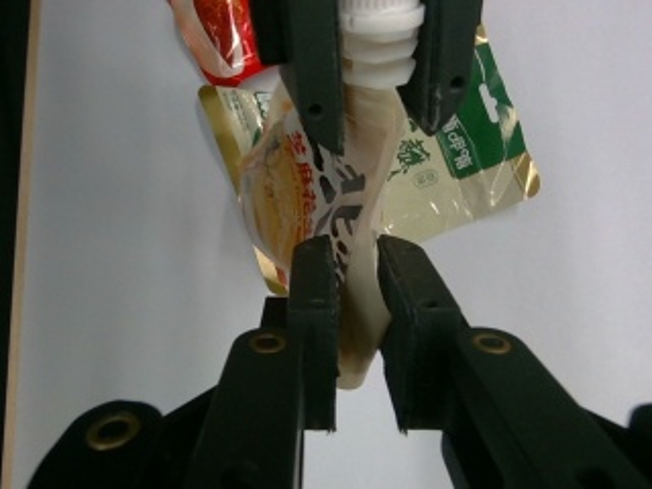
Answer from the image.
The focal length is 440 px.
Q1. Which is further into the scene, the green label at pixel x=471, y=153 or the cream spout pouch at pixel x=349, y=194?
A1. The more distant is the green label.

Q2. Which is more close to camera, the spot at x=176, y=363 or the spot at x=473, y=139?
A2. It looks like the spot at x=176, y=363 is nearer.

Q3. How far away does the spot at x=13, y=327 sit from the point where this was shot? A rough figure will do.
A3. 212 millimeters, roughly.

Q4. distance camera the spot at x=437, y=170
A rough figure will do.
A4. It's 275 millimeters away.

